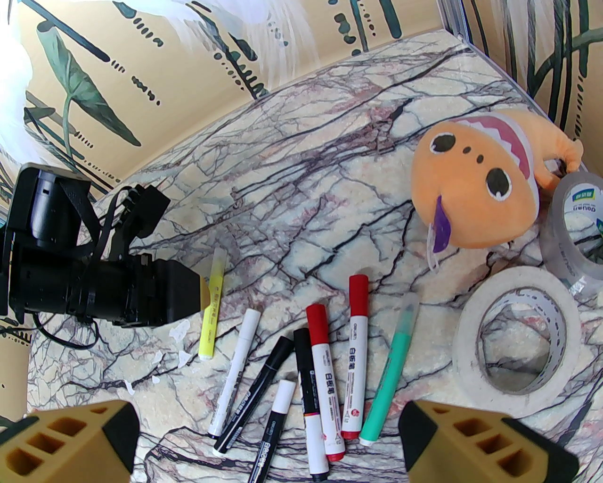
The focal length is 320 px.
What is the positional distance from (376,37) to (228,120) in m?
0.310

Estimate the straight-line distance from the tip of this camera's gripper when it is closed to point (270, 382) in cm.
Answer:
20.4

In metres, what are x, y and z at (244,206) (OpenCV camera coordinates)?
(-0.035, -0.048, 0.405)

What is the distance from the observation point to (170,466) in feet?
0.936

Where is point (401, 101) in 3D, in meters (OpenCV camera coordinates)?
(0.169, -0.187, 0.356)

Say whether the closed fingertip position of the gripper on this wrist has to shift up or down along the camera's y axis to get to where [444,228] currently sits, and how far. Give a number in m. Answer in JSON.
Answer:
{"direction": "up", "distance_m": 0.060}

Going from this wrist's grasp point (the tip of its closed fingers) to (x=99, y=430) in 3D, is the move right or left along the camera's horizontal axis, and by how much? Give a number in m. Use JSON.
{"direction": "left", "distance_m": 0.049}

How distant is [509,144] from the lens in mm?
177

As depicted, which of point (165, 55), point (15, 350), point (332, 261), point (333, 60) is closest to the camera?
point (332, 261)

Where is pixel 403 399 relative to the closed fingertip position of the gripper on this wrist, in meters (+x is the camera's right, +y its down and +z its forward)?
(0.105, 0.077, 0.129)

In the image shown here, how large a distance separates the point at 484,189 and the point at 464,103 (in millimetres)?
210

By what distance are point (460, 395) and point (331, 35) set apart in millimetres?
537

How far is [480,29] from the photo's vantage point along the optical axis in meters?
0.332

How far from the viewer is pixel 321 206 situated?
13.64 inches

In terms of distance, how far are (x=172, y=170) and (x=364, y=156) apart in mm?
348

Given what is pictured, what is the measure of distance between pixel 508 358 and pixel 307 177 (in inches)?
11.66

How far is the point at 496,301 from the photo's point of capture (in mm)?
184

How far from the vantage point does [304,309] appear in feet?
0.990

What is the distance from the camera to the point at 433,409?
74 millimetres

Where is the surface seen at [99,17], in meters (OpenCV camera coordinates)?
(-0.285, -0.374, 0.349)

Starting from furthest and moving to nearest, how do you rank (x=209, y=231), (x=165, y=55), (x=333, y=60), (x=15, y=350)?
(x=15, y=350)
(x=333, y=60)
(x=165, y=55)
(x=209, y=231)

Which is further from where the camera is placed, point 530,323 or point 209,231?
point 209,231

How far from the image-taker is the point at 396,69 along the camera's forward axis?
0.386 metres

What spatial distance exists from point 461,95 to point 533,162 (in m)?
0.183

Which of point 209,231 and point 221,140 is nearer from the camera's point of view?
point 209,231

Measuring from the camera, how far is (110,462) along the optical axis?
6.4 centimetres
